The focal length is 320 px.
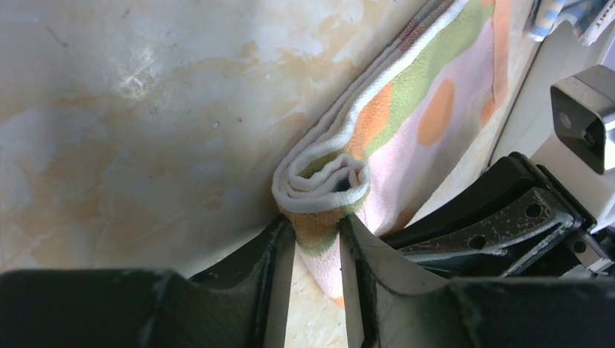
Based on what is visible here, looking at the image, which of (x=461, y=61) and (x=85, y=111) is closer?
(x=85, y=111)

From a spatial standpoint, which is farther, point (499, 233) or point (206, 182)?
point (499, 233)

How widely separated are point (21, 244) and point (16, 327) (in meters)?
0.059

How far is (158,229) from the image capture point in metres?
0.101

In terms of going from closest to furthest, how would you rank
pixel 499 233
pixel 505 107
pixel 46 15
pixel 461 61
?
pixel 46 15 → pixel 499 233 → pixel 461 61 → pixel 505 107

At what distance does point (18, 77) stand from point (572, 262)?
0.761 feet

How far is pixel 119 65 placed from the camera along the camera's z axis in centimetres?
7.6

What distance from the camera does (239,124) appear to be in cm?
11.0

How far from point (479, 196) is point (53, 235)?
20.1cm

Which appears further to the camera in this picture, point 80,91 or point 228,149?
point 228,149

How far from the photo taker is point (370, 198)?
18.0cm

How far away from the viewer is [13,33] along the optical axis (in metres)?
0.062

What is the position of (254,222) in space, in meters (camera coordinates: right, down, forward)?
(-0.022, 0.020, 0.135)

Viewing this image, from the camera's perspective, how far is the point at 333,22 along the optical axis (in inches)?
4.92

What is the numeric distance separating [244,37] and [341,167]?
0.066 m

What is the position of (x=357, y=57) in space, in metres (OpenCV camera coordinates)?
(0.023, -0.053, 0.145)

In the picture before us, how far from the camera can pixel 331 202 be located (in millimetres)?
131

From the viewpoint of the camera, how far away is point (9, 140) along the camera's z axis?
0.219ft

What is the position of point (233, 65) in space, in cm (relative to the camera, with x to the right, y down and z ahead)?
(-2.3, -3.3, 9.9)

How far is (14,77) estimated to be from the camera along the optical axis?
0.064 m

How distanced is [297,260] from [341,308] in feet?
0.341

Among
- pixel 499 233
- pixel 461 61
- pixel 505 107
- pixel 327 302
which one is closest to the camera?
pixel 499 233

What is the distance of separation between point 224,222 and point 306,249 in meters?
0.049
